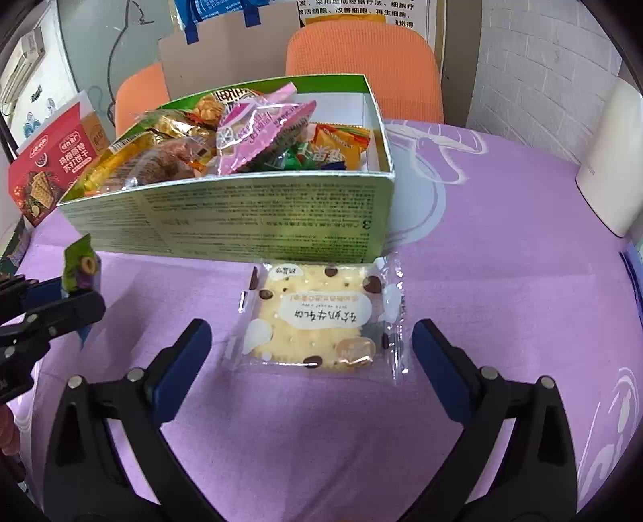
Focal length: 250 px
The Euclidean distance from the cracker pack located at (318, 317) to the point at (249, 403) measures 5.8 centimetres.
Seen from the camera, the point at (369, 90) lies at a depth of 17.5 centimetres.
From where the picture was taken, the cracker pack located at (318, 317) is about 11.8 centimetres away.
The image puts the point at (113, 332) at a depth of 13.1 centimetres.
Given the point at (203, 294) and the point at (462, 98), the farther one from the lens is the point at (462, 98).
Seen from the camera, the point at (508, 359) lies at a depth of 9.9 centimetres.
